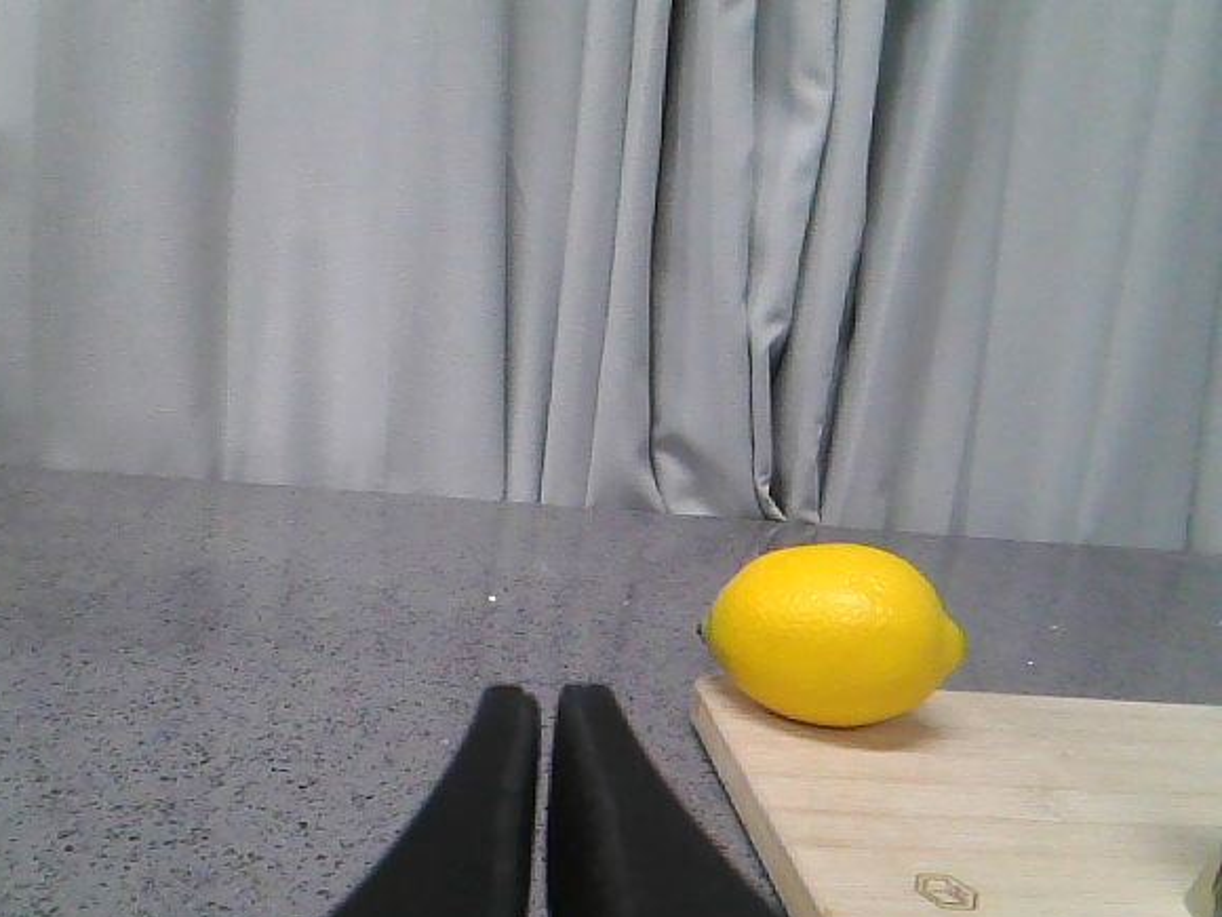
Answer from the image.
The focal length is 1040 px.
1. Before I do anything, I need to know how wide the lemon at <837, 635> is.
I'd estimate 75 mm.
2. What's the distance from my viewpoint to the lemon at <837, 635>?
That's 356 mm.
